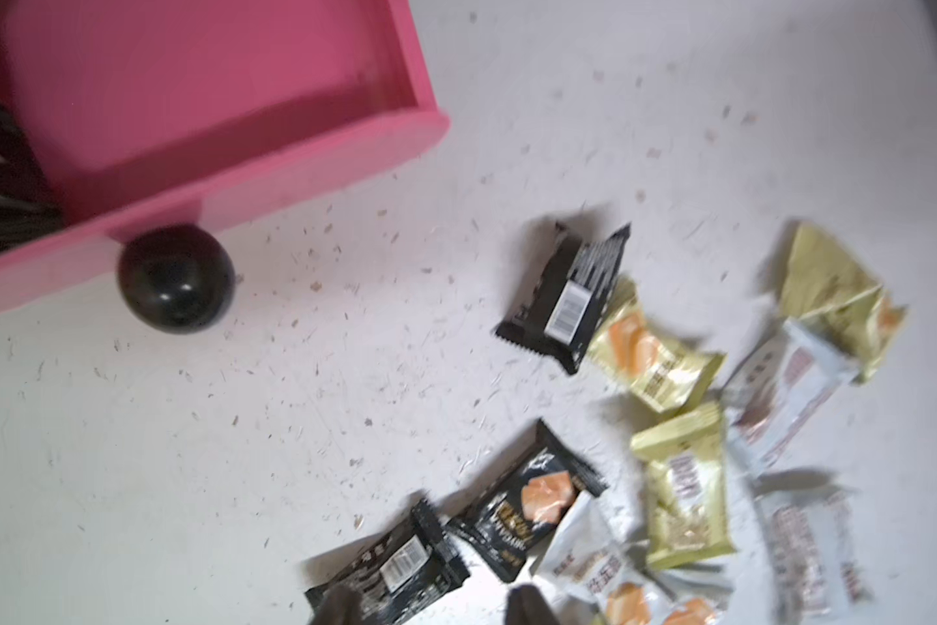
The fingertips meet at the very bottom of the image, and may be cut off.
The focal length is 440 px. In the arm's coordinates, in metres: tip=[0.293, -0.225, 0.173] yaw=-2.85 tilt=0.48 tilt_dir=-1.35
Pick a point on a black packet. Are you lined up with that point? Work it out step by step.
Black packet: at (509, 519)
Going straight down, the gripper lands at: (425, 454)
Error right in the picture ≈ 0.046 m
Error up in the picture ≈ -0.032 m
Picture right, in the arm's axes = (cos(yaw), sin(yaw)) = (cos(-2.85), sin(-2.85)) = (-0.958, -0.287)
Picture up, in the arm's axes = (-sin(yaw), cos(yaw)) = (0.287, -0.958)
Move = error right × picture right + error up × picture up = 0.046 × (-0.958, -0.287) + (-0.032) × (0.287, -0.958) = (-0.053, 0.017) m
Goal = tip + move = (0.293, -0.225) + (-0.053, 0.017) = (0.240, -0.208) m
Length of the move = √((-0.053)² + 0.017²) = 0.056 m
Lined up (within 0.02 m)? 0.056 ≥ 0.02, so no
